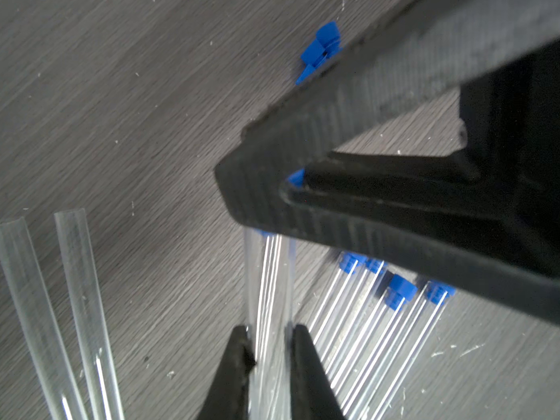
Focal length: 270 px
point <128, 201> z distance from camera (millimetres)	167
range to point <143, 83> (millimetres)	170
point <325, 339> camera depth (millimetres)	191
point <378, 392> distance to camera (millimetres)	198
point-to-point distance point <125, 186>–point <128, 201> (millimetres)	10
distance from camera to point <530, 353> (millimetres)	222
distance camera to point <125, 186> (millimetres)	167
distance camera to point <228, 81> (millimetres)	180
